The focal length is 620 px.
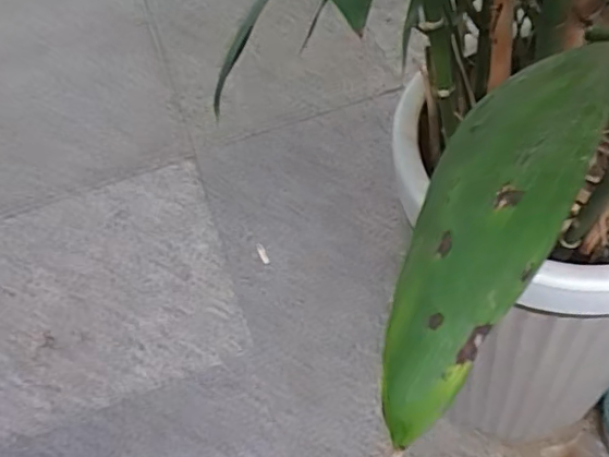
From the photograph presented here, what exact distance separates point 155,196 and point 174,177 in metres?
0.060

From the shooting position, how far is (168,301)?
1247 mm

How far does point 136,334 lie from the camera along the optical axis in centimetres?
121.8

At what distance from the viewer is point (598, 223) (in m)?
0.485

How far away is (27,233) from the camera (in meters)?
1.384

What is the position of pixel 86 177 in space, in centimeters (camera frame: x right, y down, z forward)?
(-46.3, -11.1, 146.7)

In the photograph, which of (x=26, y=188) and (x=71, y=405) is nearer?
(x=71, y=405)

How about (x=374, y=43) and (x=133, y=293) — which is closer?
(x=133, y=293)

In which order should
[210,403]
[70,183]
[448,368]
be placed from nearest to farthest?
[448,368], [210,403], [70,183]

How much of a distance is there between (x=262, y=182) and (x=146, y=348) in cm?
40.7

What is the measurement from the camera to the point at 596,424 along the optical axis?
37.49 inches

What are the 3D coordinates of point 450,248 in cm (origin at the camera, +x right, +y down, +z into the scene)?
(4.6, 0.6, 19.2)

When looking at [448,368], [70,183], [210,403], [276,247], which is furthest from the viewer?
[70,183]

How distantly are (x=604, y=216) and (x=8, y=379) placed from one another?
1082 mm

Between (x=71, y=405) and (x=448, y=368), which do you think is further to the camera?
(x=71, y=405)

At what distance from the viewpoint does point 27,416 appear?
1.151 m

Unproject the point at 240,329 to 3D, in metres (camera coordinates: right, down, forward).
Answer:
(-0.111, 0.185, 1.175)

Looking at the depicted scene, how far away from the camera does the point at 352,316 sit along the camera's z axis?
45.20 inches

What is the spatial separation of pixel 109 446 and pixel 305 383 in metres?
0.331

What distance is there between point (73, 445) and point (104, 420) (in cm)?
5.7

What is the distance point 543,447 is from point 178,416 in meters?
0.611

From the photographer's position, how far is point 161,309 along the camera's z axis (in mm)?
1240

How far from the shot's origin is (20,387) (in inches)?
46.75
